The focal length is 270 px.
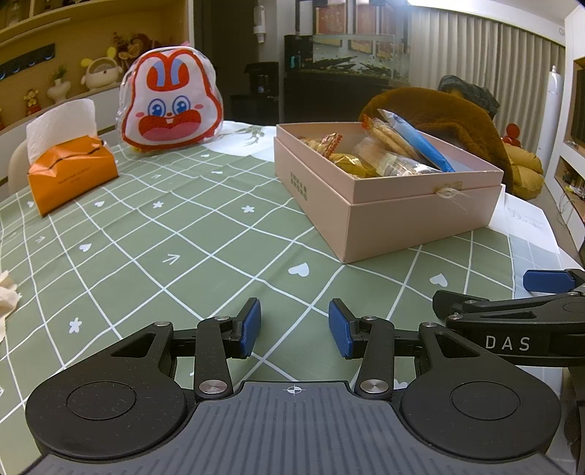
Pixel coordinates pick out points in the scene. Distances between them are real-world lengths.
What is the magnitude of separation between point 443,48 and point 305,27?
2660 millimetres

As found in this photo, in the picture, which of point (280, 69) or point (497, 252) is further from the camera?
point (280, 69)

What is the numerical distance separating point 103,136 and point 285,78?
1.617m

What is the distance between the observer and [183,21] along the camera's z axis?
0.992 meters

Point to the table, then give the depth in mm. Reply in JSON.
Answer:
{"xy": [154, 248], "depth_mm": 220}

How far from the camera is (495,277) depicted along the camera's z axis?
0.607 ft

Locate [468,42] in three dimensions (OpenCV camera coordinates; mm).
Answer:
(2663, -3019, 2651)

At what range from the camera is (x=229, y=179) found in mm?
334

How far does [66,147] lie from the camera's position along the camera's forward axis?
11.66 inches

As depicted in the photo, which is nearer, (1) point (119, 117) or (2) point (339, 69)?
(1) point (119, 117)

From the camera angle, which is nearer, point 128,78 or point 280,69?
point 128,78

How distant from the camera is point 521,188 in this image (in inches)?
50.23

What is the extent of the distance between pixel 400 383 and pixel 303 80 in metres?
2.287

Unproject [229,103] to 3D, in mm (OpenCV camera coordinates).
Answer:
(-570, -1234, 2191)

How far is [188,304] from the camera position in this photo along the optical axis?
0.560 ft

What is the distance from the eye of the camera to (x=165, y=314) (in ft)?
0.534

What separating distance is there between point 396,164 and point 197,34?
306.5cm

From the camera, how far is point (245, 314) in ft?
0.391
